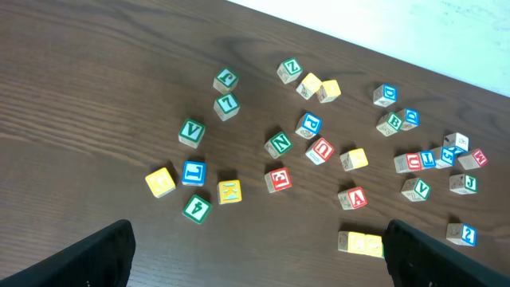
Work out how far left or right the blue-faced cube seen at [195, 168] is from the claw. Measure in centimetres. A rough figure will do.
9 centimetres left
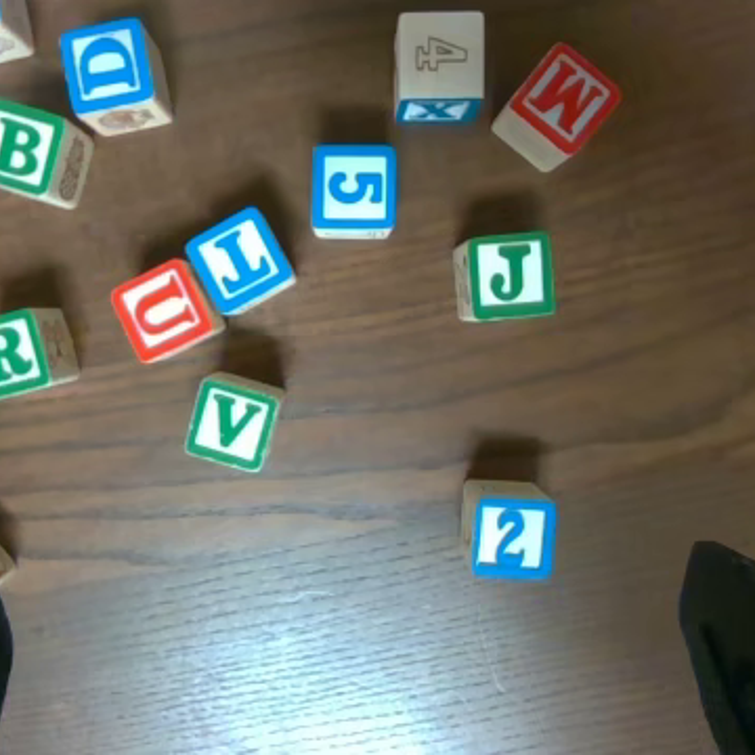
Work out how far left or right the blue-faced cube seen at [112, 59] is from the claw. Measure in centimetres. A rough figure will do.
8 centimetres left
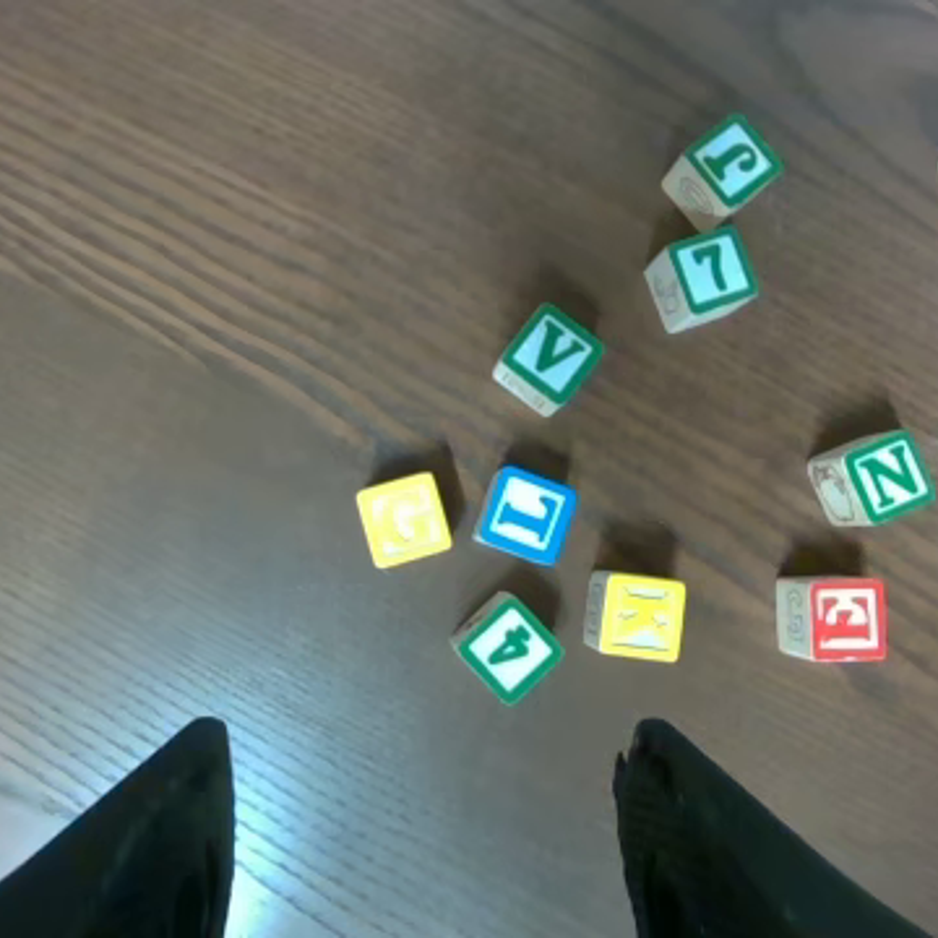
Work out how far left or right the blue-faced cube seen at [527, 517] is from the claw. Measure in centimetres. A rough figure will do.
4 centimetres right
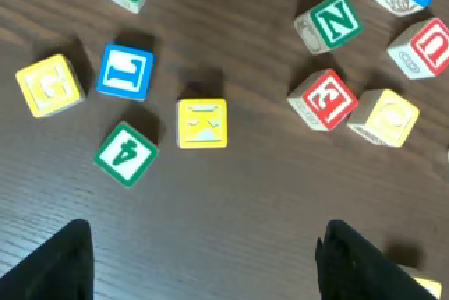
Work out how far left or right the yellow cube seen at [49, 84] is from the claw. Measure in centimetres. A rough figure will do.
9 centimetres left
